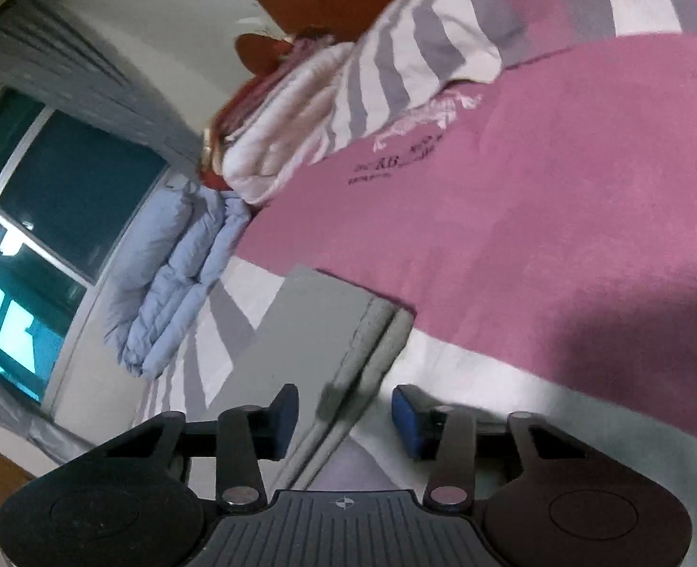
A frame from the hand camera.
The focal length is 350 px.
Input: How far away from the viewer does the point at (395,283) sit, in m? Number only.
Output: 0.204
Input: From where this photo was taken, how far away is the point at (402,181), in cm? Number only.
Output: 28.5
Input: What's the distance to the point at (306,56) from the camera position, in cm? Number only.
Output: 80.0
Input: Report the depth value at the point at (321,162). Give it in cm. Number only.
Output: 58.9
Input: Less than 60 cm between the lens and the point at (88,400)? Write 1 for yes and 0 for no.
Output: 0
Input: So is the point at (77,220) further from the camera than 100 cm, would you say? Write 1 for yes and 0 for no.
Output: 1
